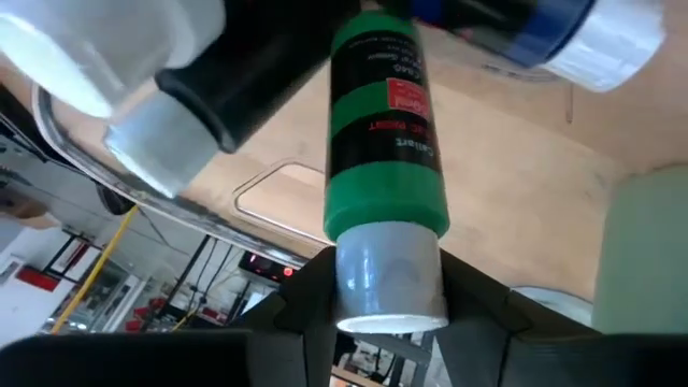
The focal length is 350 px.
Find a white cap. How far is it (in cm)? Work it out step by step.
Location: (390, 289)
Edges: (390, 221), (393, 332)
Apparent span = √((393 − 390)² + (332 − 221)²) = 111 px
Physical span ≈ 2.6 cm
Depth = focal length × physical span ÷ apparent span = 350 × 2.6 ÷ 111 = 8.2 cm
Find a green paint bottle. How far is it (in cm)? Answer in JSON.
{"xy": [385, 199], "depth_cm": 8.3}
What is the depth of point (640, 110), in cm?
13.8
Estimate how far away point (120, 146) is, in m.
0.103
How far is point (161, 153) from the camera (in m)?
0.105
